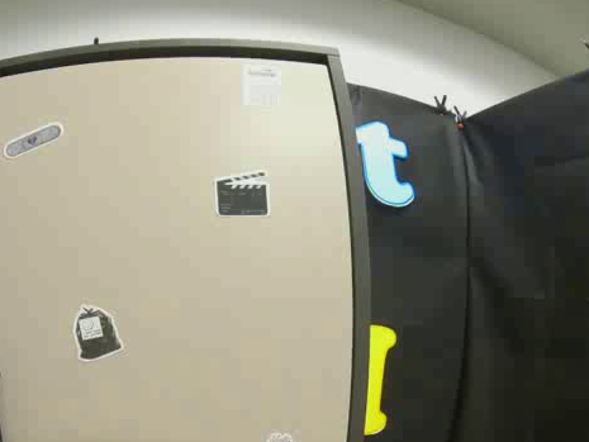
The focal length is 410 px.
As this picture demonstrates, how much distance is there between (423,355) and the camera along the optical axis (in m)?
0.876

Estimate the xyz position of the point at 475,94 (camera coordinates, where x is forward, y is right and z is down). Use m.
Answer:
(1.425, 0.701, -0.593)

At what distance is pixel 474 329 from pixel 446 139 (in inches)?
21.60

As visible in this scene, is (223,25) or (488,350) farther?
(223,25)

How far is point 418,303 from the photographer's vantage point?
0.903 m

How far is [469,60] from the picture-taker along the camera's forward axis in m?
1.491

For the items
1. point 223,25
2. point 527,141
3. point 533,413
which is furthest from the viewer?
point 223,25

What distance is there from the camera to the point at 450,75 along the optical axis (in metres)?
1.409

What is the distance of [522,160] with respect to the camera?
0.976m

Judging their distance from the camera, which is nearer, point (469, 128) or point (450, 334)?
point (450, 334)

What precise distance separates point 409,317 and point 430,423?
0.300 metres

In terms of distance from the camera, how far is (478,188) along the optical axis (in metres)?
1.028

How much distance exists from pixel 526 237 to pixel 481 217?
0.424 ft

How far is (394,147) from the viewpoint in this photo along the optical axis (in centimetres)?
98.5

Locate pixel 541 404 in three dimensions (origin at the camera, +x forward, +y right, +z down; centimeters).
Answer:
(76.5, 61.2, 42.5)

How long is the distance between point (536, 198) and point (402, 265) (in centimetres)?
42.2

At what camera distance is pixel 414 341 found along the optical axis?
879 mm
